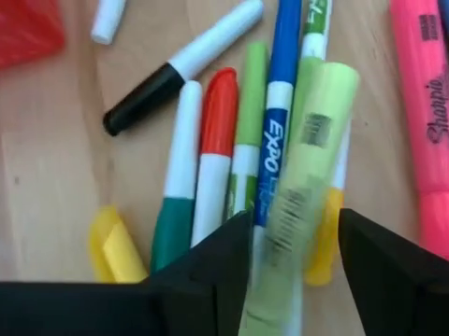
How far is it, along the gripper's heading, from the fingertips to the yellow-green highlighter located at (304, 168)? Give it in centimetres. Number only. 0.7
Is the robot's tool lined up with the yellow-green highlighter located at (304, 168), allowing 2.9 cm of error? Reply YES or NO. YES
